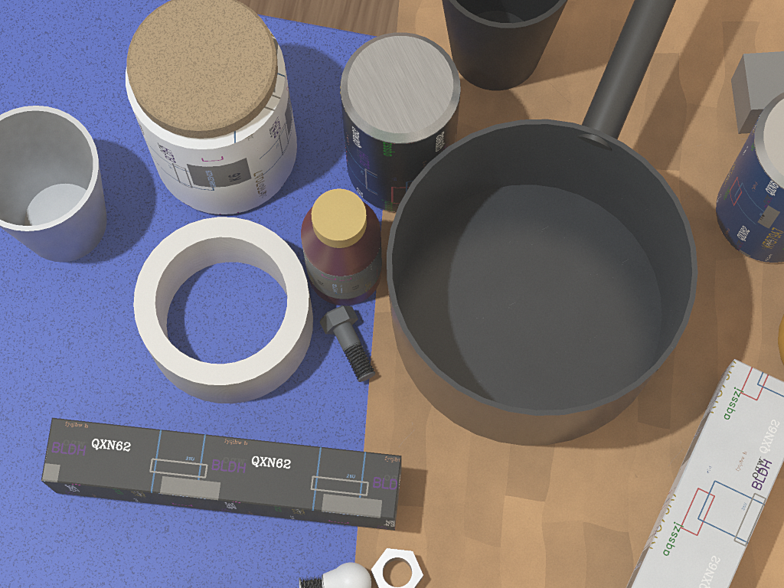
How far away from the viewer does the block seen at <756, 86> sit? Round it. -> The photo places the block seen at <756, 86> at a depth of 0.98 meters.
Please tell me the depth of the pot seen at <543, 266> as seen from the camera. Round it. -> The photo places the pot seen at <543, 266> at a depth of 0.99 meters.
How far is the bottle seen at <342, 248> located from the block seen at <756, 86>? Round it. -> The bottle seen at <342, 248> and the block seen at <756, 86> are 0.28 meters apart.
Compute the depth of the jar seen at <213, 103> in camera coordinates. Round it. -> From the lens, the jar seen at <213, 103> is about 0.88 meters away.
In this picture, how far from the camera is the bottle seen at <342, 248>? Round it. -> Relative to the camera, the bottle seen at <342, 248> sits at a depth of 0.90 meters.
What distance is pixel <458, 35> from the camera at? Round it. -> The photo places pixel <458, 35> at a depth of 0.95 meters.
